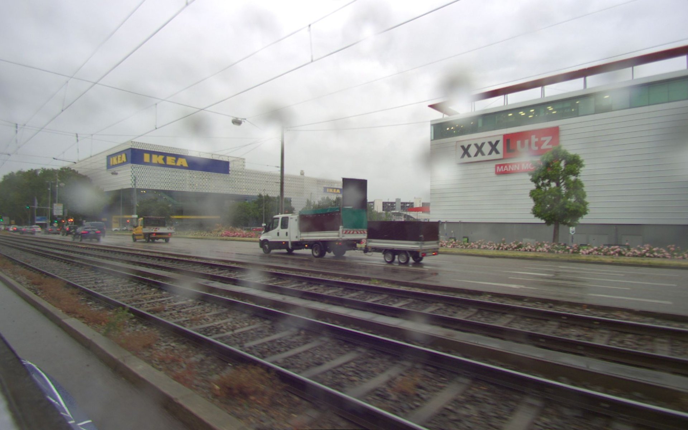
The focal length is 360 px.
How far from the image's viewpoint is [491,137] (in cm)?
6730

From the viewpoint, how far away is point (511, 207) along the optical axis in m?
65.3

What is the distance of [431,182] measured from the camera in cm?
7639

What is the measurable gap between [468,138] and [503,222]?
17.3 m

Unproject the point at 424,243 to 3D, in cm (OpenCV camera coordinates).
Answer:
(338, 113, 1405)

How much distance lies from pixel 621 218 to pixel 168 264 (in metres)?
64.0

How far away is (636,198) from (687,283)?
56546 millimetres

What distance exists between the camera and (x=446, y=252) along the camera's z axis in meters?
14.7

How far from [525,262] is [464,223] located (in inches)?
2319

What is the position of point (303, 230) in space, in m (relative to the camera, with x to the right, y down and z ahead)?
(-1.82, 0.84, 18.38)

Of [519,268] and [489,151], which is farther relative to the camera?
[489,151]

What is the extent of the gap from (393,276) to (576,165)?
1552 cm

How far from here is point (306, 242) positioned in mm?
19109

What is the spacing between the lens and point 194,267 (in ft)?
44.4

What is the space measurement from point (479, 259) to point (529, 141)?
55753 mm

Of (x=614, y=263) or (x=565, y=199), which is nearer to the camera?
(x=614, y=263)

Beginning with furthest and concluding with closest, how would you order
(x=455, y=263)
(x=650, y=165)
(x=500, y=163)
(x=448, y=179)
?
(x=448, y=179) > (x=500, y=163) > (x=650, y=165) > (x=455, y=263)

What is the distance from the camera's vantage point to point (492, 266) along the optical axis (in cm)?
1301

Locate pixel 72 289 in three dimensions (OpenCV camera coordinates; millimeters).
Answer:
(-6205, 1714, 8329)

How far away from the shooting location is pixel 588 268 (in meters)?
12.7

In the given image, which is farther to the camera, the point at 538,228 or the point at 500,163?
the point at 500,163

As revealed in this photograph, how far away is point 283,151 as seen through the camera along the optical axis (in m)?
37.2

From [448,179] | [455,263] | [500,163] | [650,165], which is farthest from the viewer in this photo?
[448,179]
